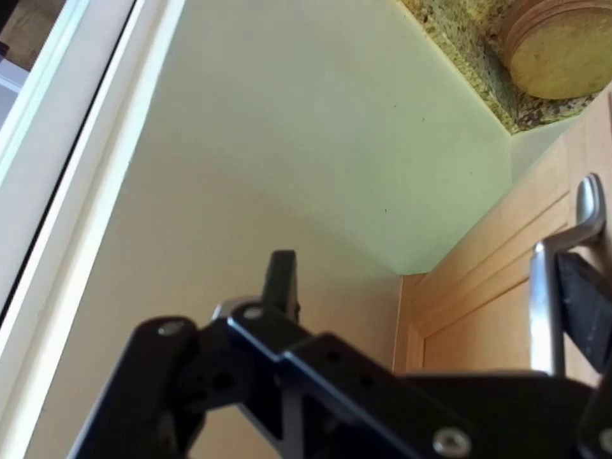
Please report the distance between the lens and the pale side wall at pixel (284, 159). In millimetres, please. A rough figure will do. 422
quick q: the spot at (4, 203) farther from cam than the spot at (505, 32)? nope
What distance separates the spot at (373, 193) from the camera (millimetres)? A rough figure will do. 508
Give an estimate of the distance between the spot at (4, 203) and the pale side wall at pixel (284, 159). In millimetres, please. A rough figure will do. 224
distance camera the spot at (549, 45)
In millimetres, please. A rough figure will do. 666
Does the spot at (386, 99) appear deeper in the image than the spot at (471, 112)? nope
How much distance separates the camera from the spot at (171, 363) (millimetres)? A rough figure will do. 98
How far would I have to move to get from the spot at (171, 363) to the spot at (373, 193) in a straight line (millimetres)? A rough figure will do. 428
